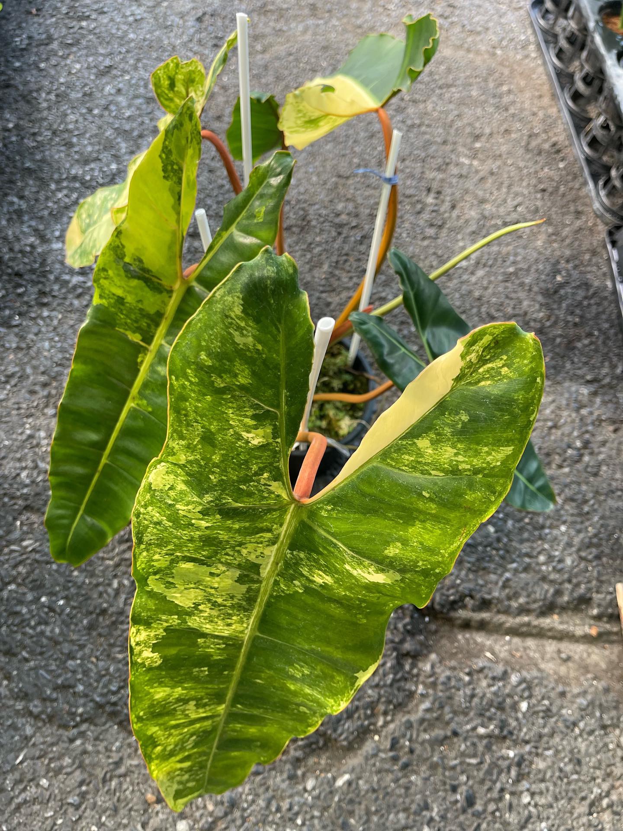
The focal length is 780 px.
(1) Let's figure out how wide the dark green leaf @ [438, 343] is. Measure in inches. Just the number.
Solution: 3.8
(2) Longest side of the dark green leaf @ [438, 343] — how long in inches? Just the number.
Solution: 12.4
(3) Measure the width of the thin support stake @ [376, 238] from the image. Measure in inches. Just the number.
Solution: 0.4
